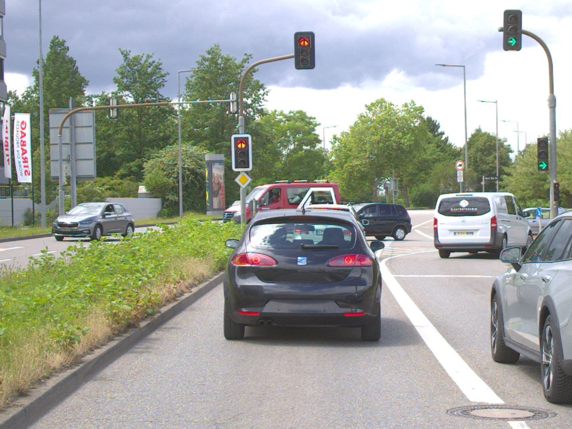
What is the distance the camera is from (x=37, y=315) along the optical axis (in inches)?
531

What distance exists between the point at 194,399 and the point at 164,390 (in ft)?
1.92

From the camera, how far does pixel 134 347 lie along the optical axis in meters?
14.1

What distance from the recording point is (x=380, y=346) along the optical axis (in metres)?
15.1

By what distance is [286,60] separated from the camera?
44092 millimetres

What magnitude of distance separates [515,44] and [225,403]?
24.6 m

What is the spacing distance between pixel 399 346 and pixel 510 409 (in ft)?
15.6

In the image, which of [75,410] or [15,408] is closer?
[15,408]

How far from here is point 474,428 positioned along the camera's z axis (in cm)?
952

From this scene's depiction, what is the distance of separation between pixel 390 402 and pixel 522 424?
1334 millimetres

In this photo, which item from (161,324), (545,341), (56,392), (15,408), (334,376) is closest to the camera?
(15,408)

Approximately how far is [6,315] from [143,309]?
3277mm

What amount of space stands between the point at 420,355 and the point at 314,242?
6.07ft

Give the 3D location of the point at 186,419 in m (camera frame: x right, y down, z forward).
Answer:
(-0.71, 1.44, 10.00)

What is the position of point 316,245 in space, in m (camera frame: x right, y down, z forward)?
(0.33, 0.33, 15.21)

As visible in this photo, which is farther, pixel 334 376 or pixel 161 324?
pixel 161 324

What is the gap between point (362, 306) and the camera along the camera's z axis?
48.4ft

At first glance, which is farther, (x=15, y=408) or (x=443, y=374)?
(x=443, y=374)

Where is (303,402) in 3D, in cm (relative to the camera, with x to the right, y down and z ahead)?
(13, 144, 1084)

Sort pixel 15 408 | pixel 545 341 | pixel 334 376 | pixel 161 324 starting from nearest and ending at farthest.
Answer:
pixel 15 408, pixel 545 341, pixel 334 376, pixel 161 324

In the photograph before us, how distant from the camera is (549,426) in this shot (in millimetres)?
9677

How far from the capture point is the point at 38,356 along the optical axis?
34.6 feet

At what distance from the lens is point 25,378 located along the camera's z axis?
10074 millimetres
